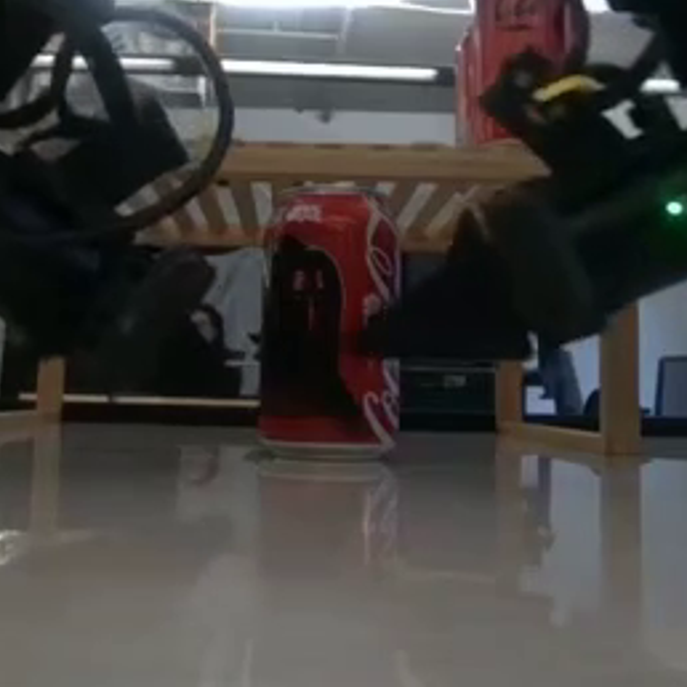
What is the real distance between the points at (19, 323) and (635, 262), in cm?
24.2
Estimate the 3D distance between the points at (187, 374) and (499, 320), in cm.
14.5
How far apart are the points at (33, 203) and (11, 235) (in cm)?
1.6
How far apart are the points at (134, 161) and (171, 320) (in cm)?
8.9
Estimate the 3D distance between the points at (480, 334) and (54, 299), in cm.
16.8
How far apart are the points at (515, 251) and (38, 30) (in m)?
0.190
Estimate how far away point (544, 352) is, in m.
0.286
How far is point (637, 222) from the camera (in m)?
0.331
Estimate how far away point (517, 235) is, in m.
0.284
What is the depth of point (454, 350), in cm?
33.3
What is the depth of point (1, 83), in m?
0.324
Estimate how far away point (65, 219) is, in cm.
35.2
